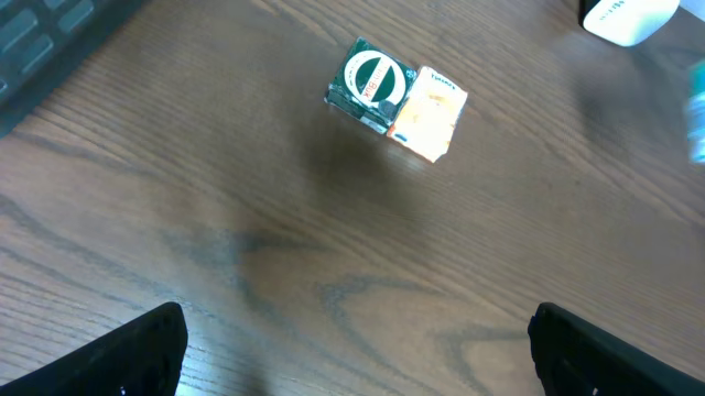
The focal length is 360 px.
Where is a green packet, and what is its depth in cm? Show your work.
Pixel: (372, 81)
Edge pixels: (340, 67), (402, 103)
Apparent size = √((402 - 340)² + (103 - 67)²) = 72 px
Physical size ≈ 6.1 cm
Depth = focal length · physical size / apparent size = 360 · 6.1 / 72 = 30.5 cm
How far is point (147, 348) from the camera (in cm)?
8.1
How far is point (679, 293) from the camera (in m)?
0.389
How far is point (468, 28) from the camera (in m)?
0.391
